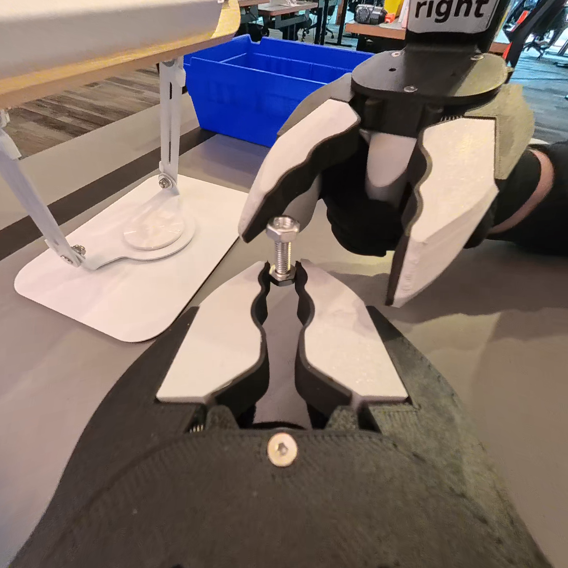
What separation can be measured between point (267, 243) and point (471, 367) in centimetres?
22.1

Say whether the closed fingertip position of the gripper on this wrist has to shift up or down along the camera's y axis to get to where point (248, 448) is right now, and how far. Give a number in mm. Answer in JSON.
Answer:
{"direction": "down", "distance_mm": 44}

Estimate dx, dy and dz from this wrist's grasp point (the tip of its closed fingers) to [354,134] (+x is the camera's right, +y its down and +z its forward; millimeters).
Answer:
(35, -64, -24)

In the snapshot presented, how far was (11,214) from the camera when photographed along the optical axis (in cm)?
28.3

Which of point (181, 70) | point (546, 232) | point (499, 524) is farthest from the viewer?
point (546, 232)

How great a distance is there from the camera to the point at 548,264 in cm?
27.0

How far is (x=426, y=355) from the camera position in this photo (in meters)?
0.20

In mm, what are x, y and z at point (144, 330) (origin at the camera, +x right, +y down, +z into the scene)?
(-117, 39, 200)

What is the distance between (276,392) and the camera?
0.18 m

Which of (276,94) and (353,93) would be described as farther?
(276,94)

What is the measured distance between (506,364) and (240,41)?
0.65m

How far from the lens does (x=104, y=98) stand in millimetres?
2547

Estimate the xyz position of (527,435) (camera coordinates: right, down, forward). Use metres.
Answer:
(0.172, 0.106, 0.168)

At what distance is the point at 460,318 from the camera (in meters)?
0.22

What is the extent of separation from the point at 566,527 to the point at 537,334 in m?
0.14

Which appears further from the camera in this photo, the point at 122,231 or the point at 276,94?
the point at 276,94

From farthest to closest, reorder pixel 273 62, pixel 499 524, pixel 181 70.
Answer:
pixel 273 62 > pixel 181 70 > pixel 499 524

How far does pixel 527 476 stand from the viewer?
0.15 m

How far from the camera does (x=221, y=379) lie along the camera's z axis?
66 mm

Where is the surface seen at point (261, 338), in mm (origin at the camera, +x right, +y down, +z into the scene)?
(-7, 18, 79)

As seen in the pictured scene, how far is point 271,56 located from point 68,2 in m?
0.50

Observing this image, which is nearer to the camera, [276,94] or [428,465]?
[428,465]

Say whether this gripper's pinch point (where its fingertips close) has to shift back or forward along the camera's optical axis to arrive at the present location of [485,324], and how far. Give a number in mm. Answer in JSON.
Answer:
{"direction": "forward", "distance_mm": 77}

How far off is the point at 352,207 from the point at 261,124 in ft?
1.02

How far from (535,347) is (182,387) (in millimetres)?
287

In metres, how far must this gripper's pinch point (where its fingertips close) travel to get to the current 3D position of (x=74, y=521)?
0.12

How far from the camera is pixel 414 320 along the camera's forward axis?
0.719 ft
